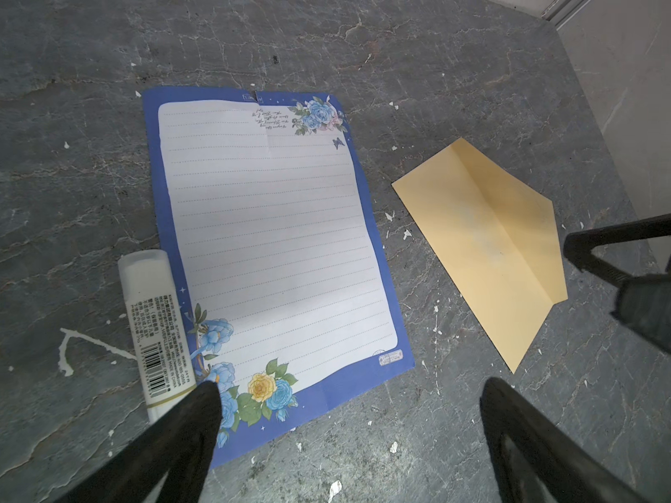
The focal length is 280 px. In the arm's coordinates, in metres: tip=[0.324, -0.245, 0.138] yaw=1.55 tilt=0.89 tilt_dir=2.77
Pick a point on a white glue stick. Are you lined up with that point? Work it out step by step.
White glue stick: at (144, 268)
Spot straight below the gripper: (281, 373)
Offset right in the picture ~ -0.089 m
Offset up in the picture ~ 0.058 m
Picture right, in the arm's axes = (cos(yaw), sin(yaw)) = (cos(1.55), sin(1.55)) = (0.021, 1.000)
Picture up, in the arm's axes = (-sin(yaw), cos(yaw)) = (-1.000, 0.021)
Move = offset right * picture right + offset up * picture up = -0.089 * (0.021, 1.000) + 0.058 * (-1.000, 0.021) = (-0.060, -0.088) m
New position = tip + move = (0.324, -0.245) + (-0.060, -0.088) = (0.264, -0.333) m
Length of the move = sqrt((-0.060)**2 + (-0.088)**2) = 0.107 m
Lined up (within 0.02 m)? 0.107 >= 0.02, so no
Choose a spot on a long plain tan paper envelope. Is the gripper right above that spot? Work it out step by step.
Long plain tan paper envelope: at (485, 221)
Spot straight below the gripper: (281, 373)
Offset right in the picture ~ 0.225 m
Offset up in the picture ~ 0.148 m
Picture right, in the arm's axes = (cos(yaw), sin(yaw)) = (cos(1.55), sin(1.55)) = (0.021, 1.000)
Picture up, in the arm's axes = (-sin(yaw), cos(yaw)) = (-1.000, 0.021)
Move = offset right * picture right + offset up * picture up = 0.225 * (0.021, 1.000) + 0.148 * (-1.000, 0.021) = (-0.143, 0.228) m
New position = tip + move = (0.324, -0.245) + (-0.143, 0.228) = (0.181, -0.017) m
Length of the move = sqrt((-0.143)**2 + 0.228**2) = 0.269 m
Lined up (within 0.02 m)? 0.269 >= 0.02, so no
